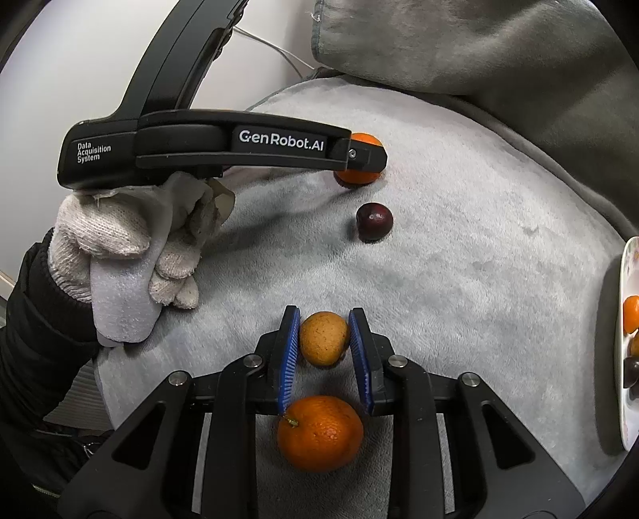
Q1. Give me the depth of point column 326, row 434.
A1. 7.3 centimeters

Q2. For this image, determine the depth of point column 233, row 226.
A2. 17.2 centimeters

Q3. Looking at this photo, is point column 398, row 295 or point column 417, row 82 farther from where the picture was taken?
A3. Point column 417, row 82

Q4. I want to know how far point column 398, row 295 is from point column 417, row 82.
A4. 23.6 centimeters

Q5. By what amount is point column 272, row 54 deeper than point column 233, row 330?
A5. 12.3 centimeters

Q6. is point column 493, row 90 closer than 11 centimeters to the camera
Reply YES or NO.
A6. NO

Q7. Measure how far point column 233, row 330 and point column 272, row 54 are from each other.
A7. 34.2 centimeters

